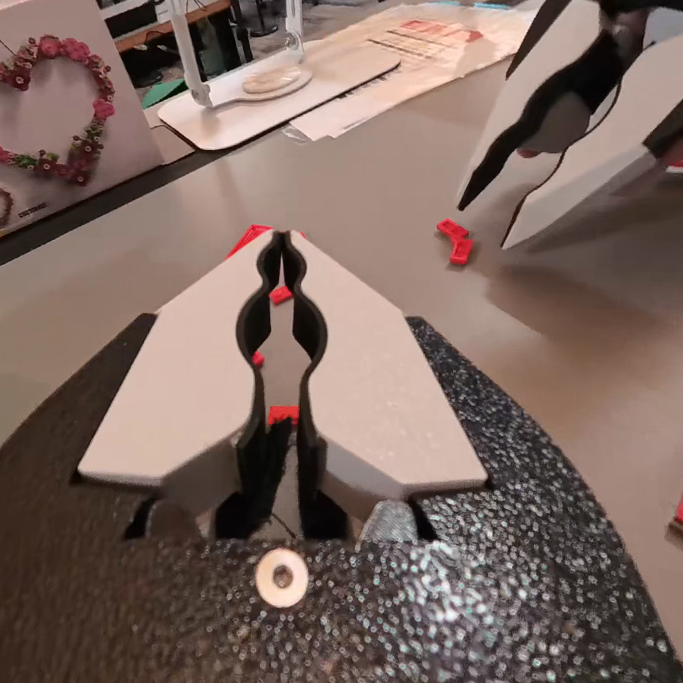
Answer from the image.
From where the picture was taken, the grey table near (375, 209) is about 26.6 cm away.
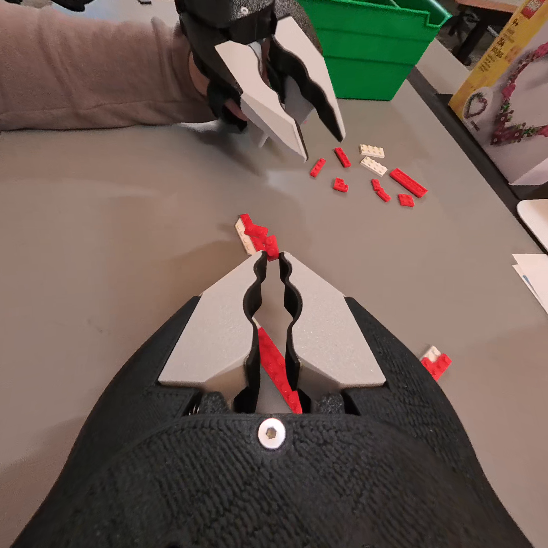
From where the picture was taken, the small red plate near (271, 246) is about 15.0 cm away.
